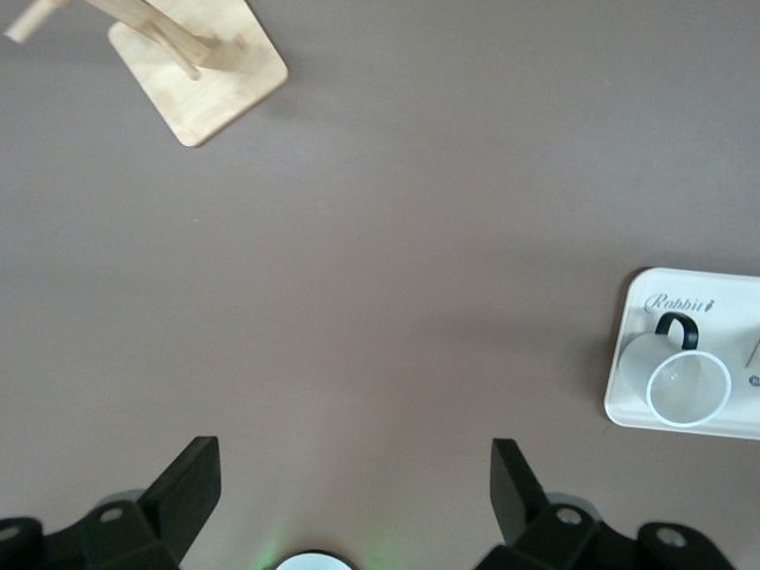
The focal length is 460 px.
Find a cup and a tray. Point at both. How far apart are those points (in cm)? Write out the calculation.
Cup: at (686, 387), depth ≈ 58.5 cm
Tray: at (637, 280), depth ≈ 58.2 cm
Difference across the image ≈ 15.3 cm
Depth difference = 58.5 - 58.2 = 0.3 cm
Straight-line distance = sqrt(difference across the image^2 + depth difference^2) = sqrt(15.3^2 + 0.3^2) = 15.3 cm
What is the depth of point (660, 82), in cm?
53.6
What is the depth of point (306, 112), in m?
0.560
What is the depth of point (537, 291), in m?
0.599
